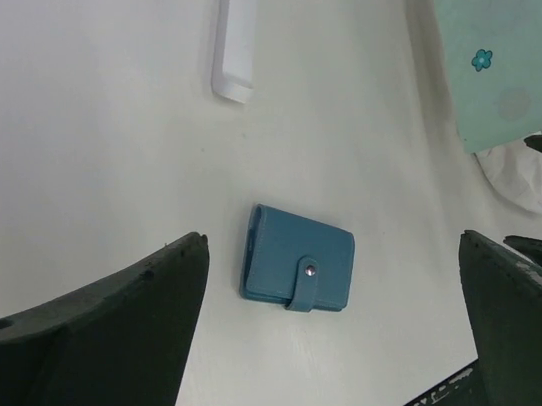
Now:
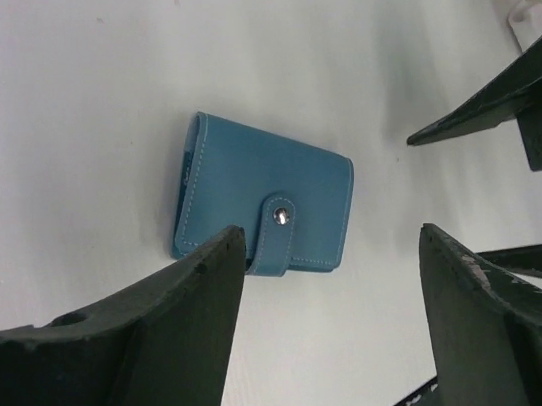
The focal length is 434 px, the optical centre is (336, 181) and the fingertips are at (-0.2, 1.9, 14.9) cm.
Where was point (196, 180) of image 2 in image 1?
[259, 247]
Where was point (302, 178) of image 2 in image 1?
[322, 245]
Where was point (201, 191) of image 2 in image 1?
[262, 254]
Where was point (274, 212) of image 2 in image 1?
[305, 268]
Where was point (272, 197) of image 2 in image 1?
[304, 258]
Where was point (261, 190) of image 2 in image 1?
[297, 253]
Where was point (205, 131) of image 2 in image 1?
[265, 215]
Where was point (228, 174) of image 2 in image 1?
[278, 243]
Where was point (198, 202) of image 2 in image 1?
[260, 261]
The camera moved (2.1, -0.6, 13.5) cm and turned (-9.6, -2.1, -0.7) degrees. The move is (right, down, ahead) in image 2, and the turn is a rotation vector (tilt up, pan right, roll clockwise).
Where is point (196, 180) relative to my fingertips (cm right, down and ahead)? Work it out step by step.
Same point in image 1: (259, 247)
Lens distortion: small
With the camera's turn undone = (259, 247) rotated by (9.6, 2.1, 0.7) degrees = (276, 173)
Parallax in x = 276 - 196 = 80 px
Pixels from centre = 276 - 336 = -60 px
Depth = (focal length * move right - pixels from centre * move ahead) / parallax = (434 * 2.1 - (-60) * 13.5) / 80 = (911.4 - (-810)) / 80 = 1721.4 / 80 = 21.5 cm
Right of the camera = (x - centre x) * depth / focal length = (196 - 336) * 21.5 / 434 = -6.9 cm
Down from the camera = (y - centre y) * depth / focal length = (180 - 181) * 21.5 / 434 = 0.0 cm
Offset = (right, down, depth) - fingertips = (-6.9, 0.0, 21.5) - (-0.2, 1.9, 14.9) = (-6.7, -1.9, 6.6) cm
Would the fingertips close on that exact spot? no
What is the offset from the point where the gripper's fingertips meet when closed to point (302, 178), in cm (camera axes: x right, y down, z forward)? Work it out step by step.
Same point in image 1: (322, 245)
Lens distortion: small
With the camera's turn undone = (322, 245) rotated by (9.6, 2.1, 0.7) degrees = (338, 172)
Parallax in x = 338 - 302 = 36 px
Pixels from centre = 338 - 336 = 2 px
Depth = (focal length * move right - pixels from centre * move ahead) / parallax = (434 * 2.1 - 2 * 13.5) / 36 = (911.4 - 27) / 36 = 884.4 / 36 = 24.6 cm
Right of the camera = (x - centre x) * depth / focal length = (302 - 336) * 24.6 / 434 = -1.9 cm
Down from the camera = (y - centre y) * depth / focal length = (178 - 181) * 24.6 / 434 = -0.2 cm
Offset = (right, down, depth) - fingertips = (-1.9, -0.2, 24.6) - (-0.2, 1.9, 14.9) = (-1.7, -2.1, 9.7) cm
Would the fingertips close on that exact spot? no
